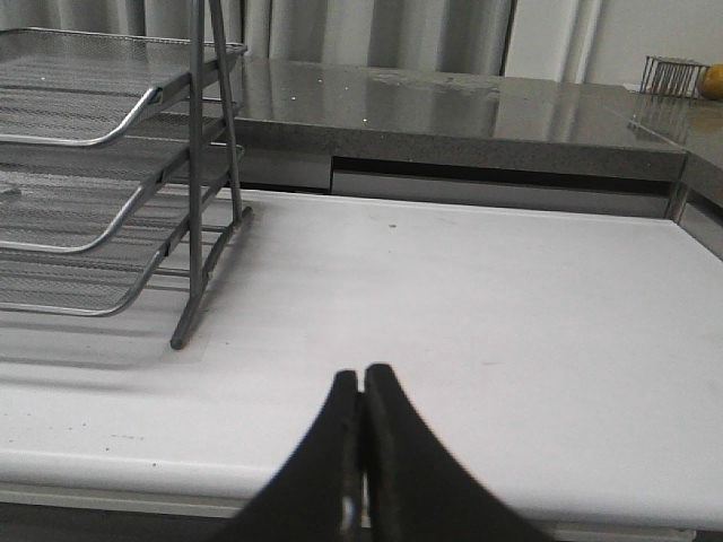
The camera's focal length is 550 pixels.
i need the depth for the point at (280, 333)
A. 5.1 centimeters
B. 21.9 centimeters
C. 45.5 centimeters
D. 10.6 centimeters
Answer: C.
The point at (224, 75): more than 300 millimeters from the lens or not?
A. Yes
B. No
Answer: A.
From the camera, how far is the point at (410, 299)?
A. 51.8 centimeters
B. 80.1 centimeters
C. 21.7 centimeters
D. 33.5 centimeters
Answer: A.
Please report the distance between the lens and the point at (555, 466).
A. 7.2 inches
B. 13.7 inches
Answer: B.
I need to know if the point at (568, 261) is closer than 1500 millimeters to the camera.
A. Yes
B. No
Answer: A.
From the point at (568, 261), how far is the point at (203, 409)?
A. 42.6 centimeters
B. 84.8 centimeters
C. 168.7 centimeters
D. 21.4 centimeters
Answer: A.
